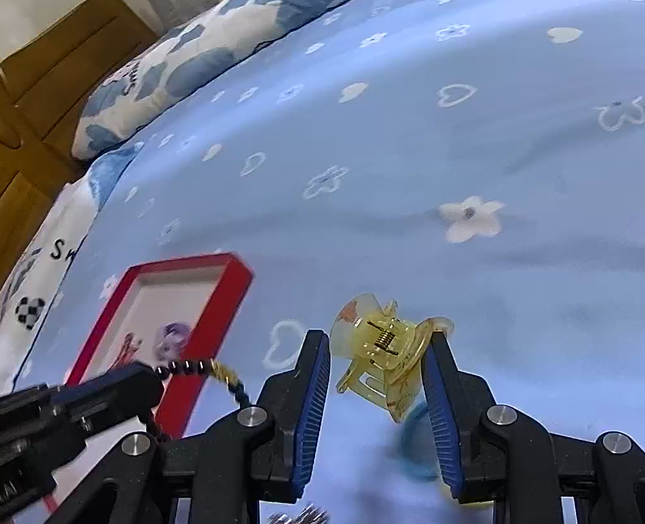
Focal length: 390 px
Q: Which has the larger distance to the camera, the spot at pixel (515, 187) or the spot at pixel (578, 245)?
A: The spot at pixel (515, 187)
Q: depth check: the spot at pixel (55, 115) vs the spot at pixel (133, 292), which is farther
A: The spot at pixel (55, 115)
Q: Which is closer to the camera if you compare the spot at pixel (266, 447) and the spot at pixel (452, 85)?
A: The spot at pixel (266, 447)
